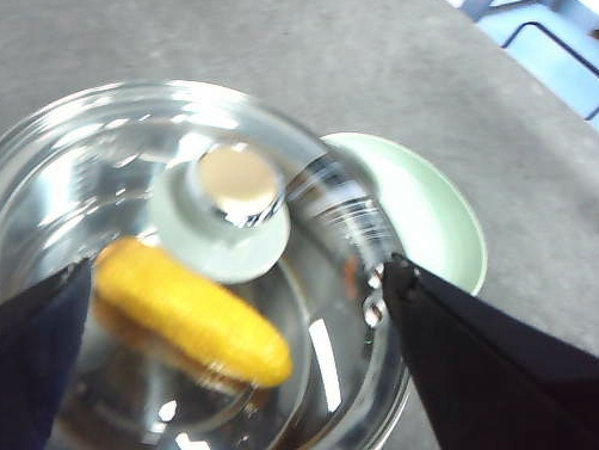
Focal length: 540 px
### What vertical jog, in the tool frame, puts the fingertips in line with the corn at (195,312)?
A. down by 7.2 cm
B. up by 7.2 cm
A.

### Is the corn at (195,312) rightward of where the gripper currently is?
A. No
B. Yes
A.

